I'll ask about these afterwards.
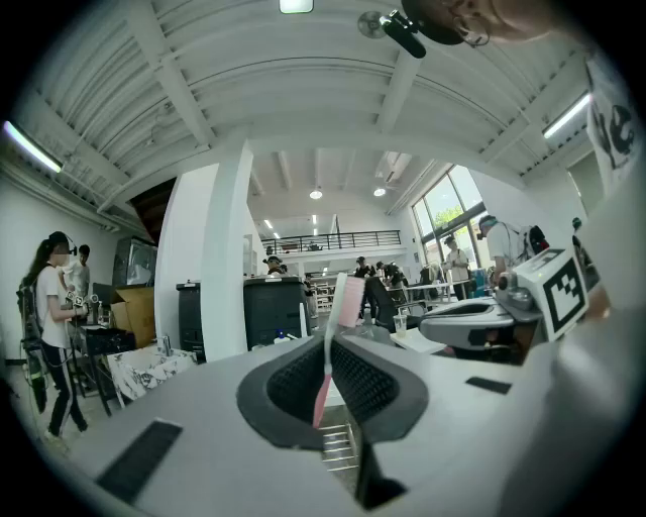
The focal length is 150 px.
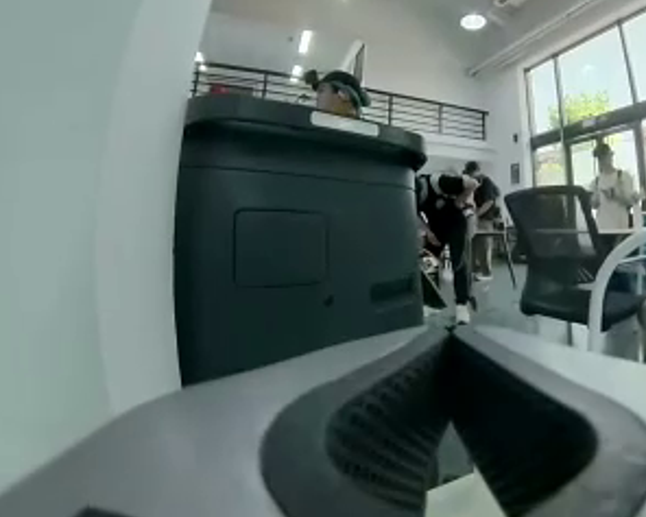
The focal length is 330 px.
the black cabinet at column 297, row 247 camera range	0.58m
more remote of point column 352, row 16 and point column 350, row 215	Point column 352, row 16
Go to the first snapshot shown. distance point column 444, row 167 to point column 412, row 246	3.44m
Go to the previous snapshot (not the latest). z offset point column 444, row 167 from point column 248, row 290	2.53m
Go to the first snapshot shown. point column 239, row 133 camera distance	1.20m
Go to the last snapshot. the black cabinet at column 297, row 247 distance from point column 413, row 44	6.64m
